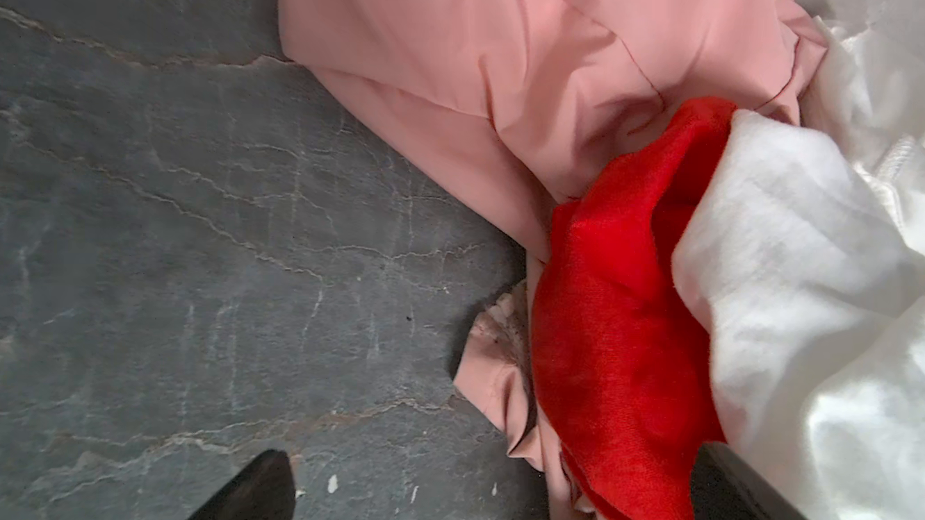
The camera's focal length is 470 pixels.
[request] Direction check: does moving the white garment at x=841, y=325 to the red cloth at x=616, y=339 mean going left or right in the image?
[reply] left
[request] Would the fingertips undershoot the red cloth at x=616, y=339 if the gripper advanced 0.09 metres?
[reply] no
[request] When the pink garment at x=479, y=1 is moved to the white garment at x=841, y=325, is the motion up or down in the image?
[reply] down
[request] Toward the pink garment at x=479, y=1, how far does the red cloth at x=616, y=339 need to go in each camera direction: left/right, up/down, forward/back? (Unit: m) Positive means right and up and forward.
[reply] -0.049, 0.120, 0.016
